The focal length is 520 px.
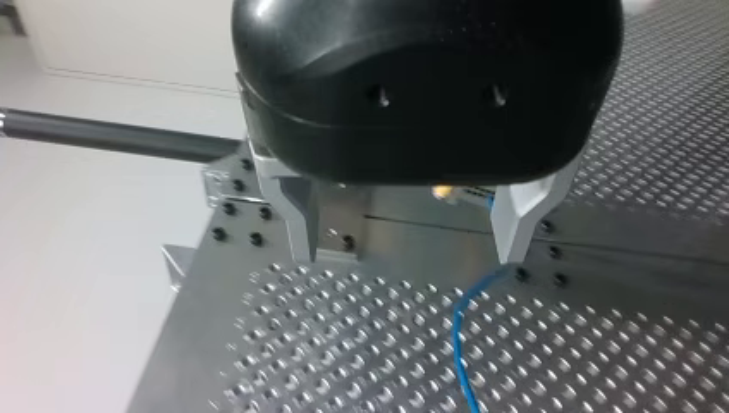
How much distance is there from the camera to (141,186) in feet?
5.019

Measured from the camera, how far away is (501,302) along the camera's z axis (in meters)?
0.394

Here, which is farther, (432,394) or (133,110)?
(133,110)

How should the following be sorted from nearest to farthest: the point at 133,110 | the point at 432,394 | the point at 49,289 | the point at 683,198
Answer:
the point at 432,394 → the point at 683,198 → the point at 49,289 → the point at 133,110

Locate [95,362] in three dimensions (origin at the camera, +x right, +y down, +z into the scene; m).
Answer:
(-0.595, 0.302, 1.135)

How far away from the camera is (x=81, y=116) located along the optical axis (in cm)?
163.7

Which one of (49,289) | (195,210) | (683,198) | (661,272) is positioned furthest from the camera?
(195,210)

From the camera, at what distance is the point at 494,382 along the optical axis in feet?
1.131

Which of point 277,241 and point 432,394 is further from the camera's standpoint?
point 277,241

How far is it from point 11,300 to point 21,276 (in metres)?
0.072

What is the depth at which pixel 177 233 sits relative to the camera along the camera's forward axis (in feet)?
4.642

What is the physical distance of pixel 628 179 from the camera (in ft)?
1.708

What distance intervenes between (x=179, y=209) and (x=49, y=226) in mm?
332

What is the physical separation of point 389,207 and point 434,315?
117 mm

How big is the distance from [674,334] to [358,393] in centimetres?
24.0

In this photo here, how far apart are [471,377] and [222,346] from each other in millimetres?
166

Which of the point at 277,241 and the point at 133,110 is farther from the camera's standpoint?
the point at 133,110

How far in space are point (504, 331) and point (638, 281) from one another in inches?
5.17

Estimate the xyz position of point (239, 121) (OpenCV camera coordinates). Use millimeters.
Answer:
(-423, -329, 1696)

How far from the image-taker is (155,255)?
4.437 ft

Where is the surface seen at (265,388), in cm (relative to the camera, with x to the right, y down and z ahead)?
(-6.6, 10.3, 32.8)

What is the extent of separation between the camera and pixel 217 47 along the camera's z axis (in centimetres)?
166.0

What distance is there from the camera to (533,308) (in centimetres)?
39.2
